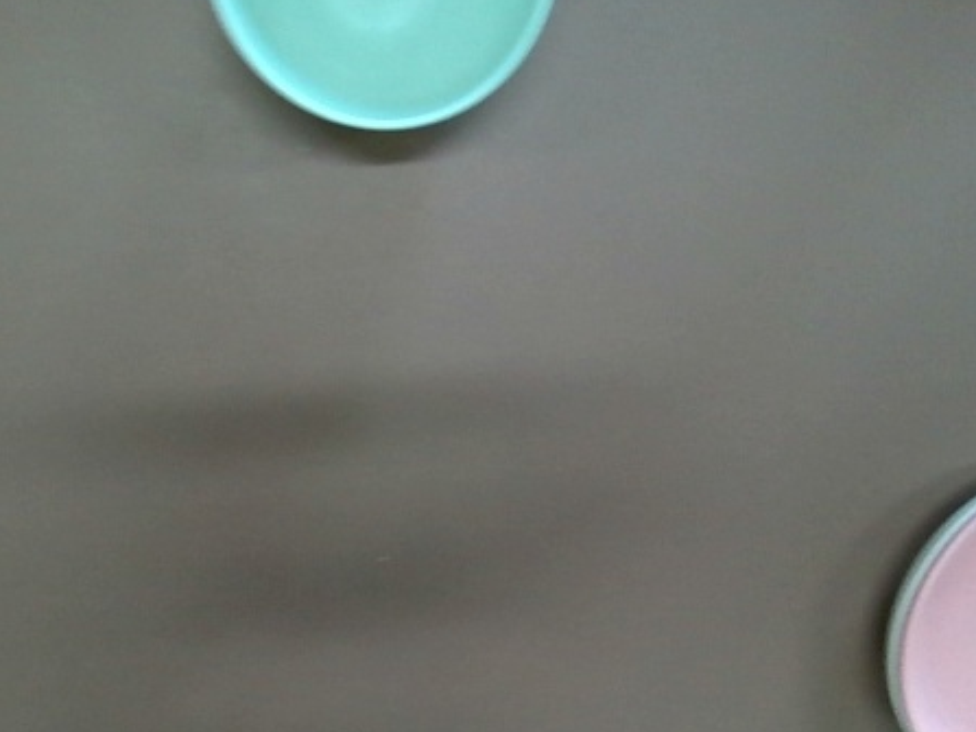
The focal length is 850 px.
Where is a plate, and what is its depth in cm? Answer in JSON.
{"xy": [374, 31], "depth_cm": 36.5}
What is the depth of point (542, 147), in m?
0.39
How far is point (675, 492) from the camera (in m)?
0.43
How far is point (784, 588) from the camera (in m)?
0.45
